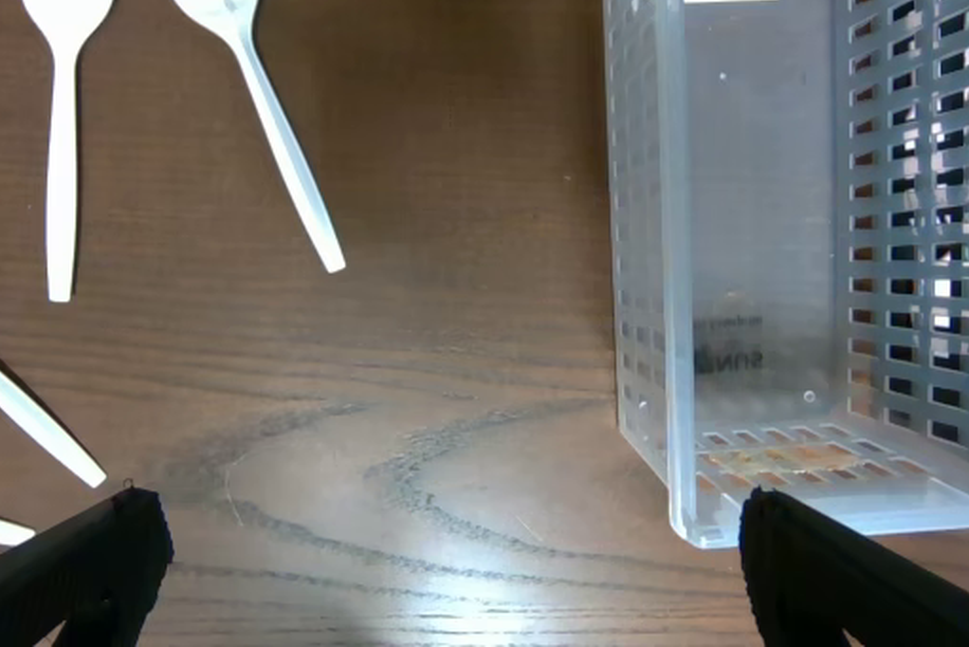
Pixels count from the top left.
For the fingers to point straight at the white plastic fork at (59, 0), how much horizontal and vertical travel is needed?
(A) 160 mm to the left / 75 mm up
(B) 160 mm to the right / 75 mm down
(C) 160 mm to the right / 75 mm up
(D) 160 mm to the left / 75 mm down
(A) 160 mm to the left / 75 mm up
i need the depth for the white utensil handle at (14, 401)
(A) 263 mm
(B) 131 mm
(A) 263 mm
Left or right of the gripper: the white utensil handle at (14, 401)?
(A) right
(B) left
(B) left
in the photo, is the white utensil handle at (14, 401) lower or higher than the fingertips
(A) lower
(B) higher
(B) higher
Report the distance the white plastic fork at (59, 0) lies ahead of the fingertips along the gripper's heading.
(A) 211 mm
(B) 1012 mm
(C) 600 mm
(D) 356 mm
(A) 211 mm
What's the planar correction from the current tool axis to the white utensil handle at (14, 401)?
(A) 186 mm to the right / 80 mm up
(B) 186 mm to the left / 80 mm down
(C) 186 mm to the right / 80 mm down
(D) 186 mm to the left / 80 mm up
(B) 186 mm to the left / 80 mm down
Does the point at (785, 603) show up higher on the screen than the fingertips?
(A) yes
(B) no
(B) no
